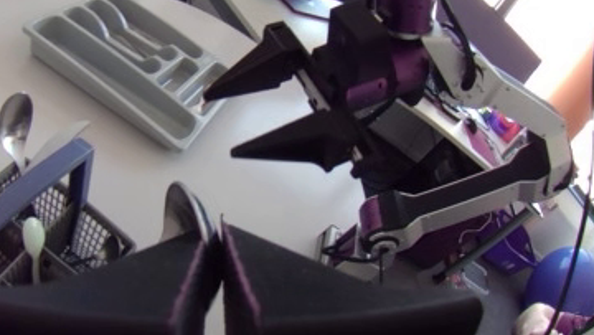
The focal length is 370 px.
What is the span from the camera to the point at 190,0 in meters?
1.443

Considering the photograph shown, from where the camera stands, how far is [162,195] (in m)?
0.512

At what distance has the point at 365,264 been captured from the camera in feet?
1.710

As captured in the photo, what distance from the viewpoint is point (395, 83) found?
31.8 cm

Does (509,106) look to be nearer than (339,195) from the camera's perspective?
Yes

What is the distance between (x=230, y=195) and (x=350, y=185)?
307 millimetres

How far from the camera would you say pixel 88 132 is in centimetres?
49.6

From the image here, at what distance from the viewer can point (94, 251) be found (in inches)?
13.63

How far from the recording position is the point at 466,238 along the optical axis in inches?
69.78

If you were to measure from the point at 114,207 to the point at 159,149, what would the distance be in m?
0.139

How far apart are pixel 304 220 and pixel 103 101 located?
39.5 centimetres

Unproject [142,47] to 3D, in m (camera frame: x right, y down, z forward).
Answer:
(-0.307, -0.245, 0.682)

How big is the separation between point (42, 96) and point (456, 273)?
2175mm

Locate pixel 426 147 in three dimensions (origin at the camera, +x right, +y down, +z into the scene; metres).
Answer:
(0.919, -0.122, 2.529)

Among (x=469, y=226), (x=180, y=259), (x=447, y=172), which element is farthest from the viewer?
(x=447, y=172)

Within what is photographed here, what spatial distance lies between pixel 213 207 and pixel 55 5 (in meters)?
0.567

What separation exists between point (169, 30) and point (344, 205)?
51.3 cm

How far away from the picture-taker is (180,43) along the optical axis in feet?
2.389

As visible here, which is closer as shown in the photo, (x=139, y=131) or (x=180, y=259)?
(x=180, y=259)

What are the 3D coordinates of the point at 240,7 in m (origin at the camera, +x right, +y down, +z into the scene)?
(-0.169, -0.513, 1.114)

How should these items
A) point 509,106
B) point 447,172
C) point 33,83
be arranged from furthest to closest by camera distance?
point 447,172 → point 33,83 → point 509,106

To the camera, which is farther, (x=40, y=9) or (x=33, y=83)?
(x=40, y=9)

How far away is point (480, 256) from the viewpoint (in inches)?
97.34
